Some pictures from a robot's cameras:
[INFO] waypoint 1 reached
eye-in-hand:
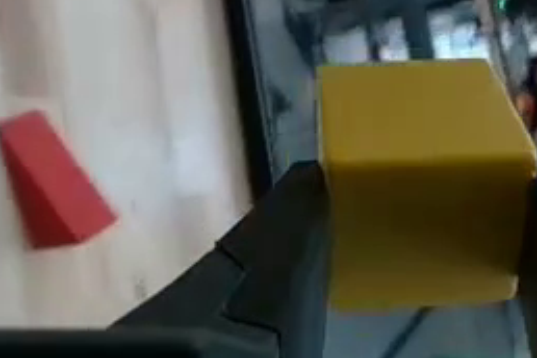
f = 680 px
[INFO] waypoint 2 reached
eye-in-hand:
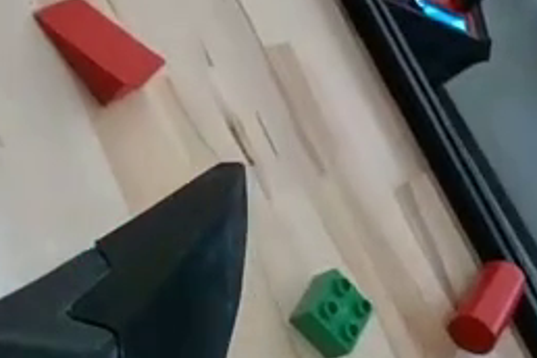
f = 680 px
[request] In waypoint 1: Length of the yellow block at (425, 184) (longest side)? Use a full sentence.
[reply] A ruler laid along the yellow block at (425, 184) would read about 4.1cm.
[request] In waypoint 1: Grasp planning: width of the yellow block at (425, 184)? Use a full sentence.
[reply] Width-wise, the yellow block at (425, 184) comes in at 2.9cm.
